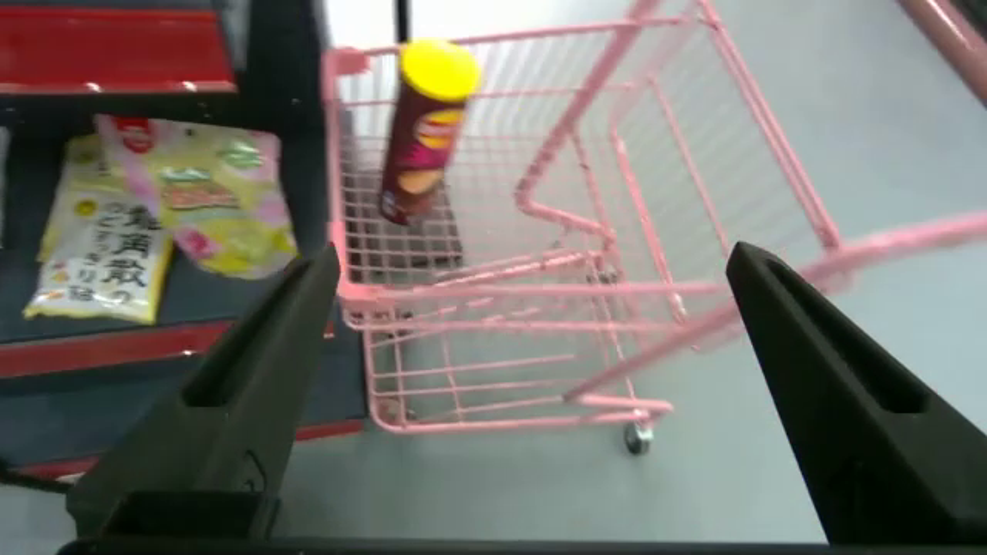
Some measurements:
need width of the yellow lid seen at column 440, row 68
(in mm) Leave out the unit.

67

